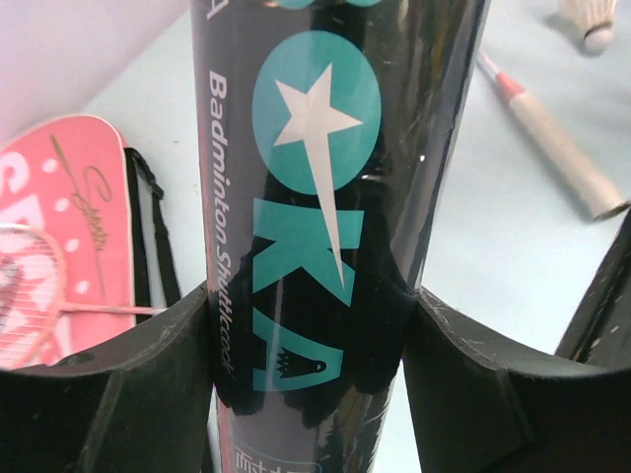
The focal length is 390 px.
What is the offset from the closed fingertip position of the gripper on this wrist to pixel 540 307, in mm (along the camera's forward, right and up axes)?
(204, 207, -46)

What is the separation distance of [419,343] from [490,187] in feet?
1.136

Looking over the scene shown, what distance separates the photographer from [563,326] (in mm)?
343

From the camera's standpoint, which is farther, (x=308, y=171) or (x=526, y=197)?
(x=526, y=197)

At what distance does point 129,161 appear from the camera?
1.642 ft

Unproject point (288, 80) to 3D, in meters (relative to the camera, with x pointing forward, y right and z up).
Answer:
(0.079, -0.006, 0.033)

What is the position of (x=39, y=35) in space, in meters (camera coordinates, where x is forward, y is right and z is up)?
(0.519, -0.379, 0.277)

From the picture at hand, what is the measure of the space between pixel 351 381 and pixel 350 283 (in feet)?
0.107

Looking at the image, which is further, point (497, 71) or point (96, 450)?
point (497, 71)

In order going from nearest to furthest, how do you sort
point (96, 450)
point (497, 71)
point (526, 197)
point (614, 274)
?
1. point (96, 450)
2. point (614, 274)
3. point (526, 197)
4. point (497, 71)

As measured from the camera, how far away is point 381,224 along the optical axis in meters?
0.093

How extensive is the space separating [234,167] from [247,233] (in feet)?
0.054

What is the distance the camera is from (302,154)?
0.278 ft

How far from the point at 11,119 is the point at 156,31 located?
0.857 feet

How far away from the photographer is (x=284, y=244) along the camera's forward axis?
9.4cm

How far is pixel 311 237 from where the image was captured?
93 mm

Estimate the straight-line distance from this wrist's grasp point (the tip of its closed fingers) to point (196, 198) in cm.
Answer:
36.8

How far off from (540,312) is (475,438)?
0.328 metres

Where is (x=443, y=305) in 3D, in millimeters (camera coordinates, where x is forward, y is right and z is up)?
(111, 36, -19)

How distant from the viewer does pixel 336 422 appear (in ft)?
0.379

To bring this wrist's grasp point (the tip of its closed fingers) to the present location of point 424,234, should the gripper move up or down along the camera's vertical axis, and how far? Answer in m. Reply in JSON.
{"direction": "up", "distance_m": 0.019}

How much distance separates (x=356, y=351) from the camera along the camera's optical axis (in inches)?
4.23

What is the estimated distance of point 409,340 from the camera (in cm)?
12.2

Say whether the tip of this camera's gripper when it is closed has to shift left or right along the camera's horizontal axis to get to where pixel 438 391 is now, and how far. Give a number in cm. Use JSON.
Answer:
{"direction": "right", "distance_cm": 3.2}

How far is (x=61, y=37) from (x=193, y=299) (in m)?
0.611

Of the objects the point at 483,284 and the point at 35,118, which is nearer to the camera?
the point at 483,284

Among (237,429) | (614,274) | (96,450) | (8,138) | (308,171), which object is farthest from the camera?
(8,138)
